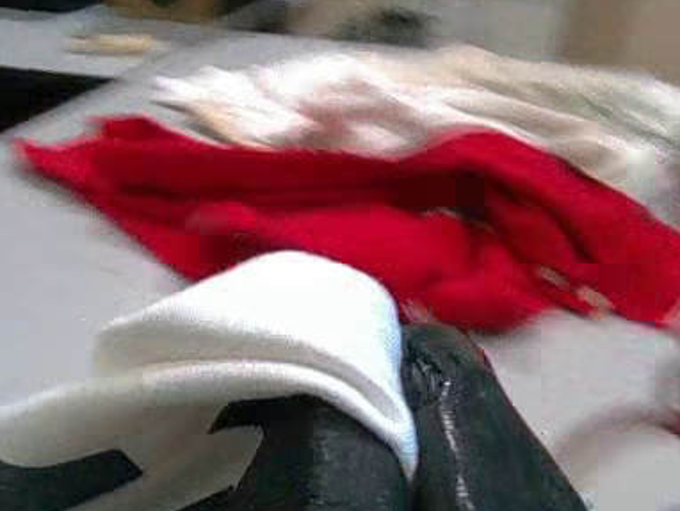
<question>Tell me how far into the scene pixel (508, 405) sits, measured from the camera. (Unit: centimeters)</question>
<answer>7.4 cm</answer>
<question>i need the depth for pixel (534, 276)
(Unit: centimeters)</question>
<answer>52.8 cm</answer>
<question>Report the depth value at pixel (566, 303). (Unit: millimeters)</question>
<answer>522 mm</answer>
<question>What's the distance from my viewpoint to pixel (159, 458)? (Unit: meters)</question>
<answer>0.090 m</answer>
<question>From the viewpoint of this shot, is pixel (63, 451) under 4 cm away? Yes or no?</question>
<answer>No</answer>
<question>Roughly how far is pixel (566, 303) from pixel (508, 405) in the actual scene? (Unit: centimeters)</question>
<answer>47.2 cm</answer>
